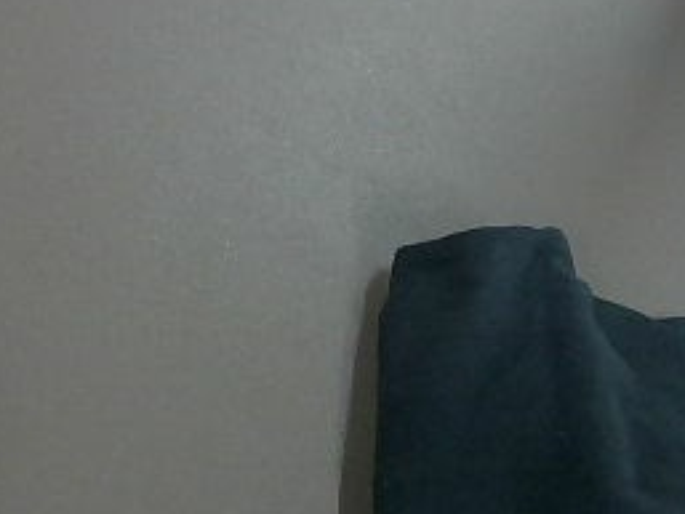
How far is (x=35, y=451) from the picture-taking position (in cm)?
27.9

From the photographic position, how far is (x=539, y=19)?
400 mm

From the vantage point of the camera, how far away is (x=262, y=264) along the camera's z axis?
0.32 m

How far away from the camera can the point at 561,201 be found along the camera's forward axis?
37.3cm

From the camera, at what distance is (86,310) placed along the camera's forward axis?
11.72 inches

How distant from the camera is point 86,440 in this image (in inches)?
11.21

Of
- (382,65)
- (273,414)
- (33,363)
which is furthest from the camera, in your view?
(382,65)

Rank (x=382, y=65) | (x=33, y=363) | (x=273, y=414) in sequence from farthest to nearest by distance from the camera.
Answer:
(x=382, y=65)
(x=273, y=414)
(x=33, y=363)

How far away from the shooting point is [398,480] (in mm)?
301

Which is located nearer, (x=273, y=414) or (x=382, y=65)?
(x=273, y=414)

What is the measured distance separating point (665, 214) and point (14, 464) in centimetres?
21.5

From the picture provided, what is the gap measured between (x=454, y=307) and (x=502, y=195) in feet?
0.19

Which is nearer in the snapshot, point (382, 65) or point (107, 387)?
point (107, 387)

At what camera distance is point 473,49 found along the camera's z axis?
1.256 ft

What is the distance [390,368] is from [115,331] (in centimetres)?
6.8

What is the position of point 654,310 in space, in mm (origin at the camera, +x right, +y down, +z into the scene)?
(95, 16, 373)

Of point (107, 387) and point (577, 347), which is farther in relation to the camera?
point (577, 347)

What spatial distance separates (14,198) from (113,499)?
76 mm

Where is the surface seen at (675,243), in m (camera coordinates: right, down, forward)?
(0.106, -0.004, 0.387)

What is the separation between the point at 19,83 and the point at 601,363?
6.42 inches

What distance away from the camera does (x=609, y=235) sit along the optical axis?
376mm

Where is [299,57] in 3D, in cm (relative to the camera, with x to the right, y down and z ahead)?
(-1.2, -5.6, 35.4)

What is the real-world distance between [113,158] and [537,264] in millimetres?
112
